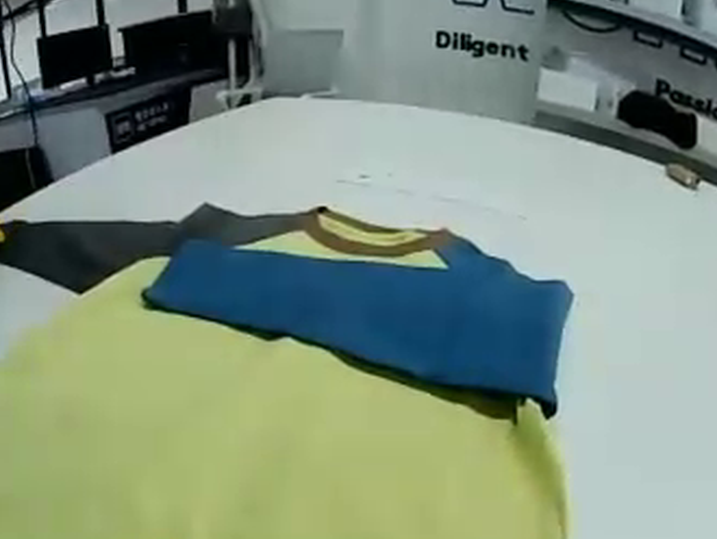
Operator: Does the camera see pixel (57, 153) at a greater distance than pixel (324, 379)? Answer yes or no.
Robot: Yes
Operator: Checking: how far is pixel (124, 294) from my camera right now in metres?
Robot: 0.31
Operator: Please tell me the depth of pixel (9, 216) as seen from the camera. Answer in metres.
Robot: 0.51
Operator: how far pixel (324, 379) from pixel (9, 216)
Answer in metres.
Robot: 0.55
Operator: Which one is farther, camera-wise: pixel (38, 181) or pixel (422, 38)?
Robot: pixel (422, 38)
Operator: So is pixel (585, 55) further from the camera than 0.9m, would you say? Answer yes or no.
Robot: Yes
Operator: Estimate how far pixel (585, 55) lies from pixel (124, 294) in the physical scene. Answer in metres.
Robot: 2.63
